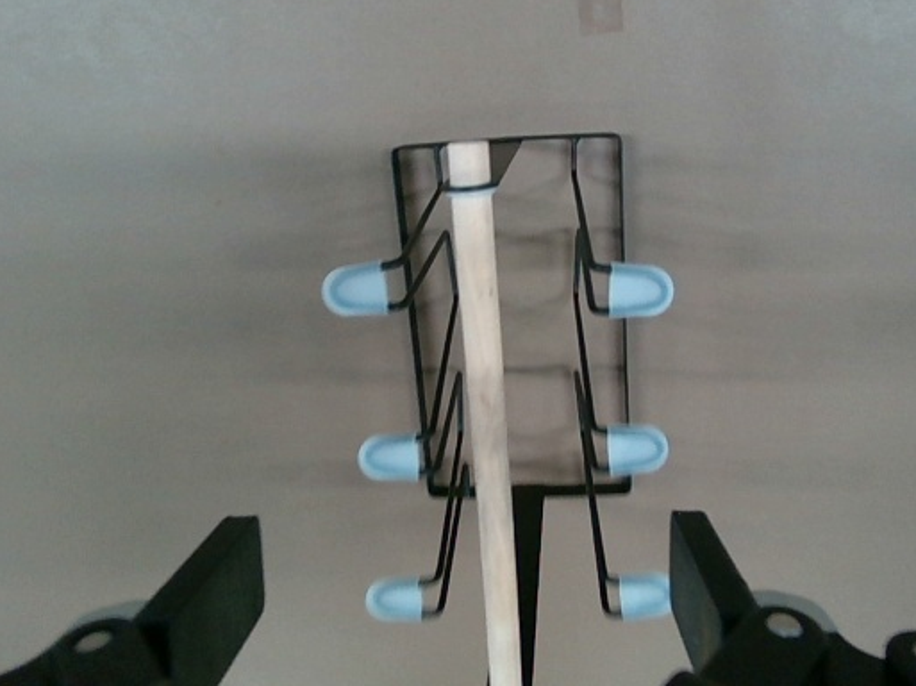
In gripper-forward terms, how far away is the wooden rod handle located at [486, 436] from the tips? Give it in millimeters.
97 mm
